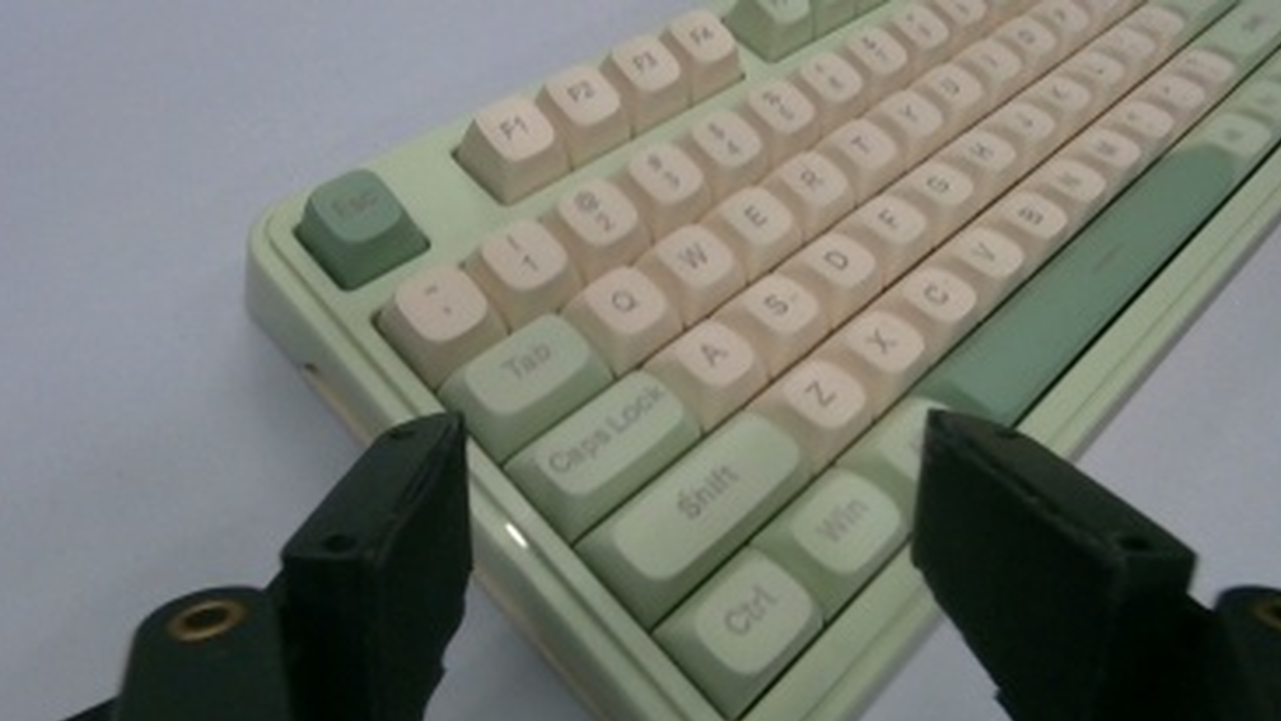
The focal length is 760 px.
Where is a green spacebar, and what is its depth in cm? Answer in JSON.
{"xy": [1006, 362], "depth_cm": 14.9}
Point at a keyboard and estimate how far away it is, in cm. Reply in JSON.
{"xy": [845, 215], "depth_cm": 17.1}
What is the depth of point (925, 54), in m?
0.196
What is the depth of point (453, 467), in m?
0.088
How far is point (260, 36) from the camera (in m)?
0.231
